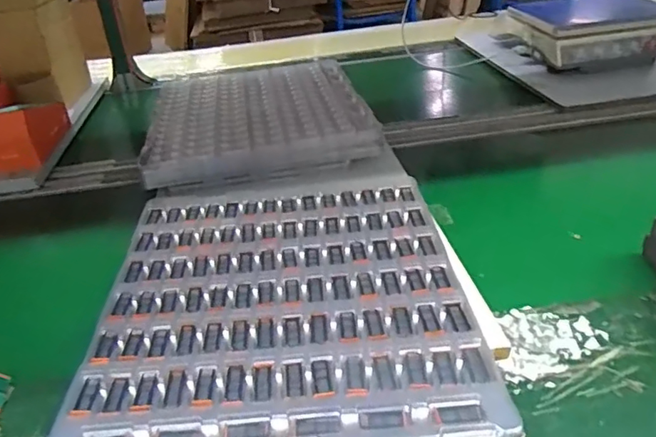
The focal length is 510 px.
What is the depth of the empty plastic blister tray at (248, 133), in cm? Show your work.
Edge pixels: (139, 157), (379, 122)
True size ≈ 45.0 cm
Size in pixels = √((379 − 139)² + (157 − 122)²) = 243 px
Distance from the camera = focal length × true size / size in pixels = 510 × 45.0 / 243 = 94.4 cm
